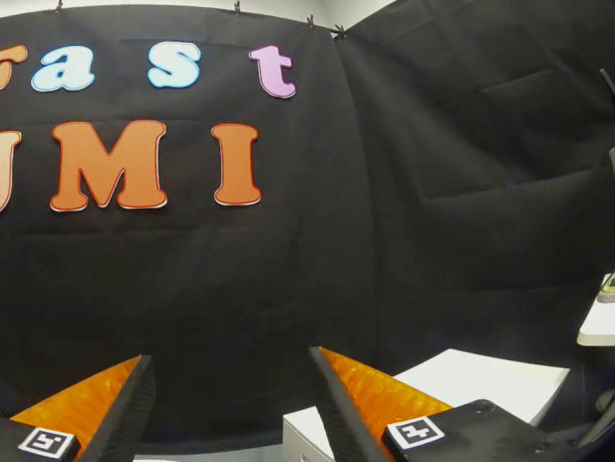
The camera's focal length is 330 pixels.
From the viewpoint of this photo, point (185, 74) is 105 cm away.
Between point (332, 37) and point (239, 420), the distance is 211 cm.
Relative to the camera, point (246, 207) sits at a depth of 114 cm.
Relative to the camera, point (239, 420) sits at a depth of 114 cm.
Point (43, 208) appears at a camera distance of 80 cm.
Of point (182, 390) and point (304, 454), the camera is closer to point (304, 454).
